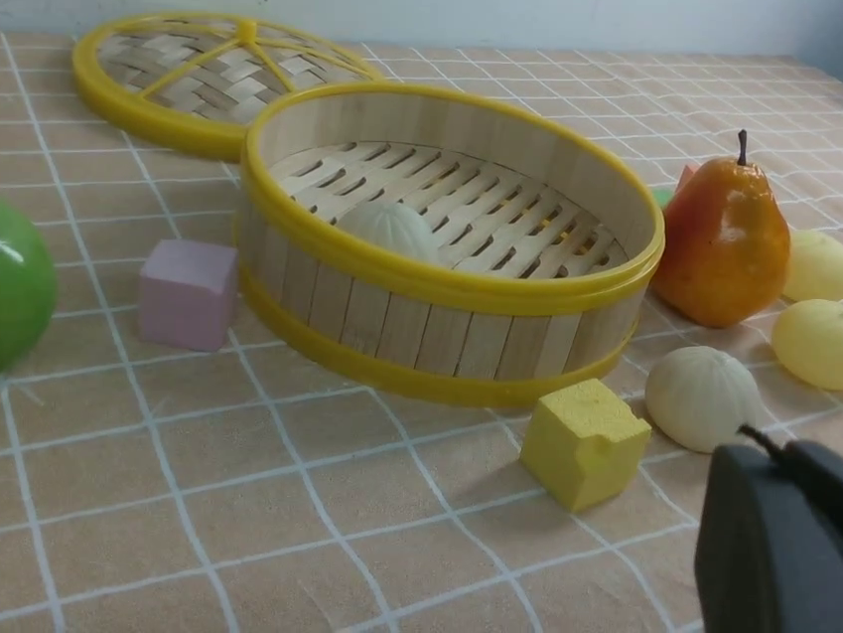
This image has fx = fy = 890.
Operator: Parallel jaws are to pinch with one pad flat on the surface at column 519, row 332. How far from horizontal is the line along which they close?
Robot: 3°
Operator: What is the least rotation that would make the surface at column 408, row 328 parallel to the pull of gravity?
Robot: 2°
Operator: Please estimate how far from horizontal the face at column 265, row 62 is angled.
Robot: 5°
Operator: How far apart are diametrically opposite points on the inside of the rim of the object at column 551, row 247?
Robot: 21.3cm
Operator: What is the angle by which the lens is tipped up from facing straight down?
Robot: 57°
